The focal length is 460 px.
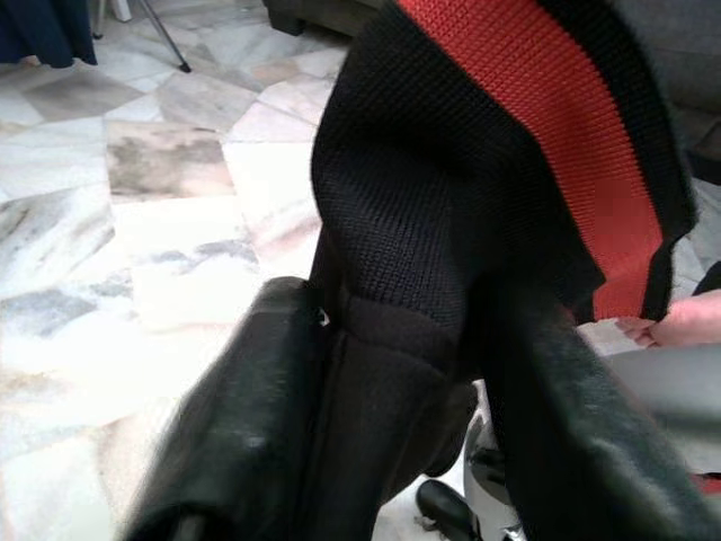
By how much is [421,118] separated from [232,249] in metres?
1.023

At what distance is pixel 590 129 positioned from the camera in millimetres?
81

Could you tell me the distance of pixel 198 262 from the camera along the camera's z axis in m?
1.019

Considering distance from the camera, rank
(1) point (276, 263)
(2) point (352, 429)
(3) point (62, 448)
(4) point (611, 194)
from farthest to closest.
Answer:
(1) point (276, 263), (3) point (62, 448), (4) point (611, 194), (2) point (352, 429)

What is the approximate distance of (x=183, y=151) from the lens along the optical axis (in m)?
1.219

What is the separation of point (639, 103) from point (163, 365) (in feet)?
3.130

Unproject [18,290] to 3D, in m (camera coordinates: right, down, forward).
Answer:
(-0.749, 0.046, 0.947)

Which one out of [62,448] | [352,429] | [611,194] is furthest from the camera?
[62,448]

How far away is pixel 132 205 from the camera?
43.01 inches

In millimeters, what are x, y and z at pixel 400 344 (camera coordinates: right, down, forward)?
(5, 12, 71)

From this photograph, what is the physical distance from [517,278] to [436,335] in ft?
0.089

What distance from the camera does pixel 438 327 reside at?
73 millimetres

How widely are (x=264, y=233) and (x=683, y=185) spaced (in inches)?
41.11

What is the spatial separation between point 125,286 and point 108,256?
0.097 meters

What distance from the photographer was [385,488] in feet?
0.240

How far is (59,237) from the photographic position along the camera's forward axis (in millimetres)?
1024

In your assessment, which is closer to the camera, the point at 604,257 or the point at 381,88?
the point at 381,88

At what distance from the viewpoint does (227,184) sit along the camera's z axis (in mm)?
1160

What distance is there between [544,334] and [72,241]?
3.899 feet

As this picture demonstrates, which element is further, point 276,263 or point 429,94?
point 276,263

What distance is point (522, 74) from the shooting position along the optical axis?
0.074 meters

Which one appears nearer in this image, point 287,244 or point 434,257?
point 434,257

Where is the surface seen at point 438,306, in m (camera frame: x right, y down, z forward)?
(0.011, 0.006, 0.074)
